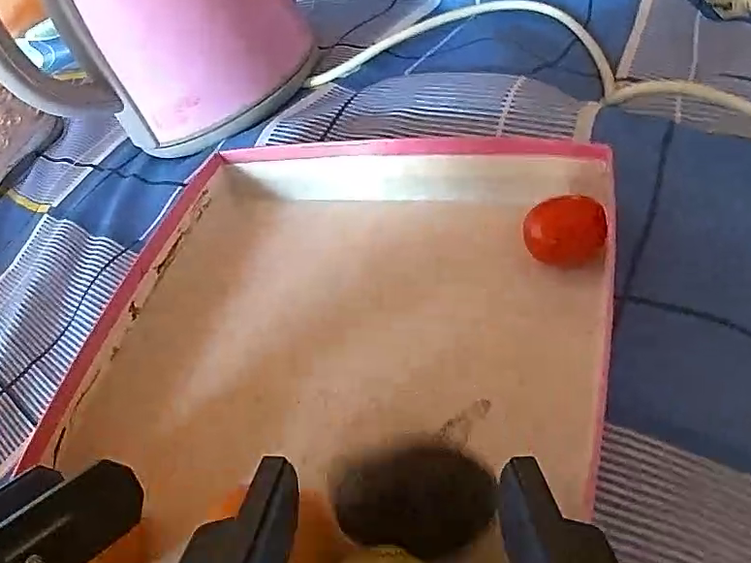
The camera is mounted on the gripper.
- sensor-to-dark wrinkled fruit @ column 422, row 499 distance: 17.2 cm
- estimated 3D distance, the dark wrinkled fruit @ column 422, row 499 to the small red fruit @ column 567, row 228: 10.4 cm
- width (the small red fruit @ column 567, row 228): 3.0 cm
